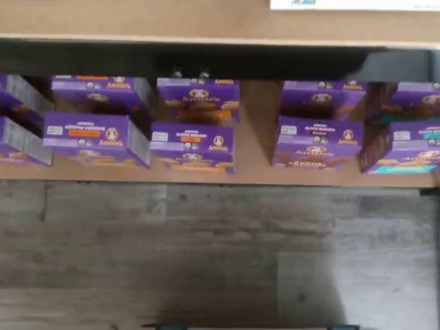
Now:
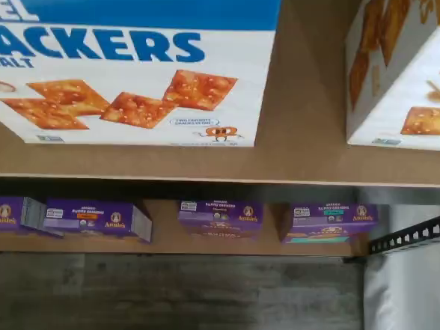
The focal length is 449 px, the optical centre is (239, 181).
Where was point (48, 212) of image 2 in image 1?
[153, 135]
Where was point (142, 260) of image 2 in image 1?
[221, 192]
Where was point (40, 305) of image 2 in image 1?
[125, 233]
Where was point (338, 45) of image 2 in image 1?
out of view
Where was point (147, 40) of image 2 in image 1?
out of view
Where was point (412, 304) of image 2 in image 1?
out of view
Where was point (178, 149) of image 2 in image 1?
[418, 15]
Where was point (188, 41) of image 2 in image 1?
out of view
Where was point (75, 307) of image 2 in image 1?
[159, 235]
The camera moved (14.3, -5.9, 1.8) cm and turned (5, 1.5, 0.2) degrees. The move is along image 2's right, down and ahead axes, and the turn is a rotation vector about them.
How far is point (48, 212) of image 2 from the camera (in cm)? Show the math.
In image 1: (153, 135)
Lens distortion: small
Without the rotation = (153, 135) rotated by (-5, -1.5, -0.2) degrees = (141, 175)
Parallax in x = 141 − 48 = 93 px
Pixels from centre = 141 − 239 = -98 px
Depth = (focal length × move right − pixels from centre × move ahead) / parallax = (449 × 14.3 − (-98) × 1.8) / 93 = (6420.7 − (-176.4)) / 93 = 6597.1 / 93 = 70.9 cm
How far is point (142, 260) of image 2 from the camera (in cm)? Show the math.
In image 1: (221, 192)
Lens distortion: small
Without the rotation = (221, 192) rotated by (-5, -1.5, -0.2) degrees = (209, 232)
Parallax in x = 209 − 142 = 67 px
Pixels from centre = 209 − 239 = -30 px
Depth = (focal length × move right − pixels from centre × move ahead) / parallax = (449 × 14.3 − (-30) × 1.8) / 67 = (6420.7 − (-54)) / 67 = 6474.7 / 67 = 96.6 cm
